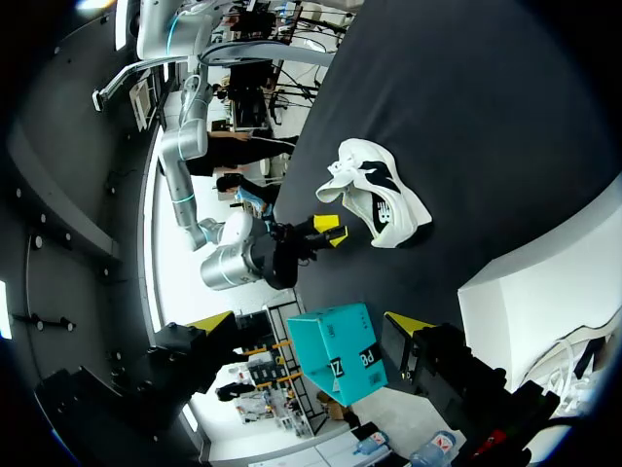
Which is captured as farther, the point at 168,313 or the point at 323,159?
the point at 168,313

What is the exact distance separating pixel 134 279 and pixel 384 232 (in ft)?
11.408

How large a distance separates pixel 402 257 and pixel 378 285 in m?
0.124

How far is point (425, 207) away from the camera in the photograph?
0.338m

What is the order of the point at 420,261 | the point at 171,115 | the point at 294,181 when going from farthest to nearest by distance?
the point at 171,115, the point at 294,181, the point at 420,261

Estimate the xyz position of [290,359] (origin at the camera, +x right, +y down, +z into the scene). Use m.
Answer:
(-0.344, 2.128, 3.001)

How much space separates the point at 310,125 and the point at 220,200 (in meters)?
3.325

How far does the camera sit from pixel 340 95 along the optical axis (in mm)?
495

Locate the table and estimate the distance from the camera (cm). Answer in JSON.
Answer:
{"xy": [375, 190], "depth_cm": 34.4}

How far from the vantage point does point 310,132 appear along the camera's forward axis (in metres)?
0.701

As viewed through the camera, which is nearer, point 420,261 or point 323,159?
point 420,261

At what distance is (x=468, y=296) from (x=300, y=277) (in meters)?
0.950

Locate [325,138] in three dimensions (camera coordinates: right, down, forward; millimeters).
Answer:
(47, -307, 616)

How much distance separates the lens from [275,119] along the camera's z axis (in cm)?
315.0

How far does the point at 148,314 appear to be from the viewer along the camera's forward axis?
214.5cm

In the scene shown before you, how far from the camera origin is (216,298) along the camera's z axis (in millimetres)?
2928

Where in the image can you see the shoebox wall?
[329,356]

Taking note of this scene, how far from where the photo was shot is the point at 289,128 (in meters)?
2.839

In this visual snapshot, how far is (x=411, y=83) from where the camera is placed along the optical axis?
28.7cm
